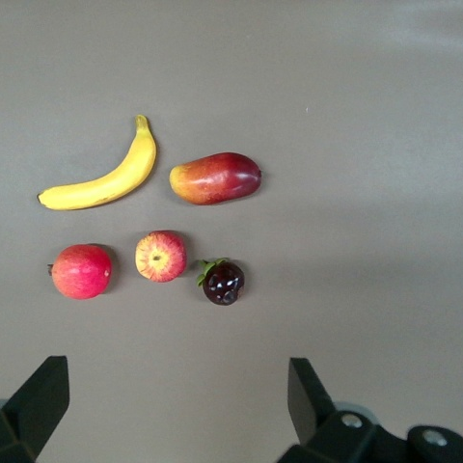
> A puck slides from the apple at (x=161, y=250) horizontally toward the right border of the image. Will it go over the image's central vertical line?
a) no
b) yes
b) yes
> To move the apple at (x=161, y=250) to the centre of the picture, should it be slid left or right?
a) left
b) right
b) right
